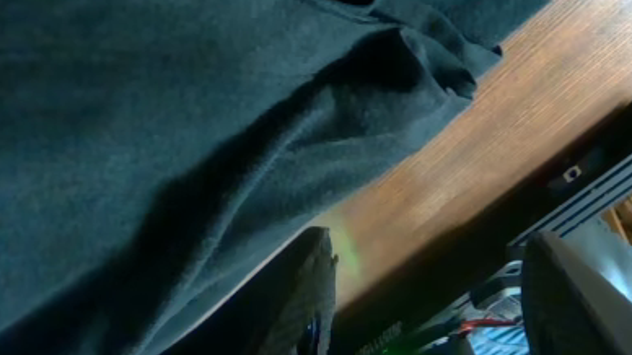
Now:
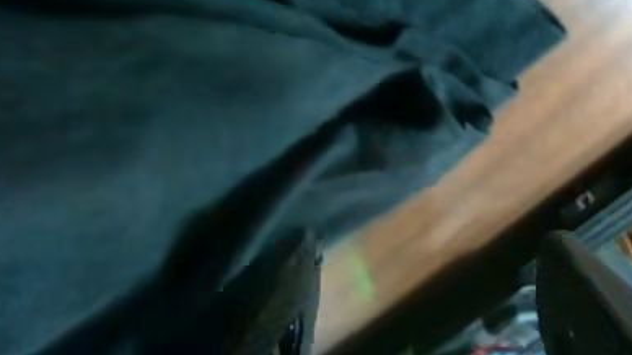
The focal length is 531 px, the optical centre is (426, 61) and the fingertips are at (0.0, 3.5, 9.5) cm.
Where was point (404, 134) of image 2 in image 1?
[384, 98]
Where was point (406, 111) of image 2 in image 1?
[385, 74]
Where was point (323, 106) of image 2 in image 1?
[298, 68]
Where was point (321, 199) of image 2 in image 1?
[298, 168]
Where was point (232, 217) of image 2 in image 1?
[206, 188]
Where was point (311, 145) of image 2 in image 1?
[287, 110]
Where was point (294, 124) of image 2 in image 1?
[268, 87]
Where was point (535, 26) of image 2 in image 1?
out of view
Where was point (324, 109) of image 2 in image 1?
[300, 72]
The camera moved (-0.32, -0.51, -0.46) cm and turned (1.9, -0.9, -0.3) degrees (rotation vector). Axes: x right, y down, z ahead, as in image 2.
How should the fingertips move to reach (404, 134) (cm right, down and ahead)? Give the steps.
Match in image 1: (384, 98)
Lens distortion: small
With the camera's turn undone = (384, 98) rotated by (-1.9, 0.9, 0.3) degrees = (392, 115)
Disparity in y = 115 - 134 = -19 px
Pixels from centre = 115 - 61 = 54 px
Depth = (focal length · move down - pixels from centre · move ahead) / disparity = (531 · (-0.51) - 54 · (-0.46)) / (-19) = (-270.81 - (-24.84)) / (-19) = -245.97 / (-19) = 12.9 cm
Right of the camera = (x - centre x) · depth / focal length = (404 - 426) · 12.9 / 531 = -0.5 cm
Down from the camera = (y - centre y) · depth / focal length = (134 - 61) · 12.9 / 531 = 1.8 cm
Offset = (right, down, depth) - fingertips = (-0.5, 1.8, 12.9) - (0.0, 3.5, 9.5) = (-0.5, -1.7, 3.4) cm
If I closed now, would that point be between the fingertips? no
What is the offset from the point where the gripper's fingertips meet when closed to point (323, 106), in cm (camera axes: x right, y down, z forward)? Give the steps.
Match in image 1: (298, 68)
Lens distortion: small
With the camera's turn undone = (298, 68) rotated by (-1.9, 0.9, 0.3) degrees = (307, 85)
Disparity in y = 85 - 106 = -21 px
Pixels from centre = 85 - 61 = 24 px
Depth = (focal length · move down - pixels from centre · move ahead) / disparity = (531 · (-0.51) - 24 · (-0.46)) / (-21) = (-270.81 - (-11.04)) / (-21) = -259.77 / (-21) = 12.4 cm
Right of the camera = (x - centre x) · depth / focal length = (323 - 426) · 12.4 / 531 = -2.4 cm
Down from the camera = (y - centre y) · depth / focal length = (106 - 61) · 12.4 / 531 = 1.1 cm
Offset = (right, down, depth) - fingertips = (-2.4, 1.1, 12.4) - (0.0, 3.5, 9.5) = (-2.4, -2.4, 2.9) cm
If I closed now, would that point be between the fingertips? no
